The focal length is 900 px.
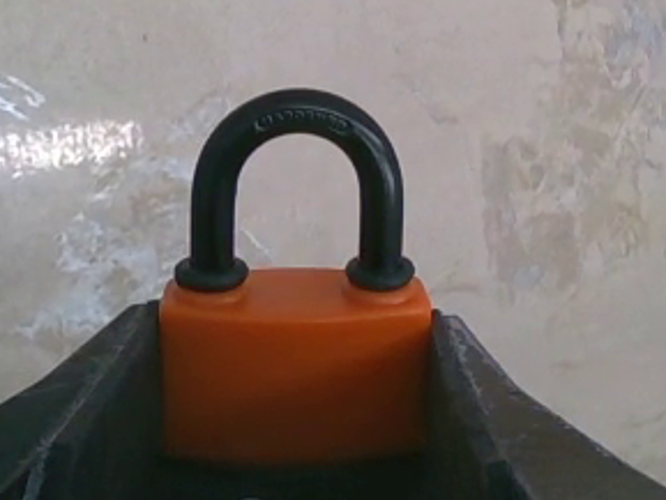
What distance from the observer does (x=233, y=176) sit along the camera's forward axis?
0.437ft

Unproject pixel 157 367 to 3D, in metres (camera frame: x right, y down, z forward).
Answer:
(-0.026, 0.017, 0.134)

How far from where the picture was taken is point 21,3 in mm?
293

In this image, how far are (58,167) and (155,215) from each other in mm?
39

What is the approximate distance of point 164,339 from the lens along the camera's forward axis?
136 mm

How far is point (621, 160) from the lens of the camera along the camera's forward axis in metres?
0.512

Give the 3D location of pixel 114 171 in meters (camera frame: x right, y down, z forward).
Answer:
(-0.076, -0.028, 0.313)

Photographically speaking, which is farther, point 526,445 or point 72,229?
point 72,229

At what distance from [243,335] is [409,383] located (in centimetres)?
2.6

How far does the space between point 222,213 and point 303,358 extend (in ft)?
0.081

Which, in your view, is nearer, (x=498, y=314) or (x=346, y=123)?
(x=346, y=123)

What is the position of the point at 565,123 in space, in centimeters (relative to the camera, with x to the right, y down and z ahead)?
(12.6, -6.9, 48.1)

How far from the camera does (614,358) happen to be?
49.9 centimetres

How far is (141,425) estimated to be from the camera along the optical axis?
12.4cm

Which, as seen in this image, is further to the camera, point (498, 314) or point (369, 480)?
point (498, 314)

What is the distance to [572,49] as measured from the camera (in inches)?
19.23

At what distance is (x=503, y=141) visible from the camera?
1.466ft

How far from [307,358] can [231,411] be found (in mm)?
15

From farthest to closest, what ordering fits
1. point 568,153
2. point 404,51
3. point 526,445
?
point 568,153
point 404,51
point 526,445

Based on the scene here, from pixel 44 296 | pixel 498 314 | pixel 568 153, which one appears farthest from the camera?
pixel 568 153

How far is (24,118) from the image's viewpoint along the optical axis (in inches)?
11.53

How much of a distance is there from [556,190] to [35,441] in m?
0.413

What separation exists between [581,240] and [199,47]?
248mm
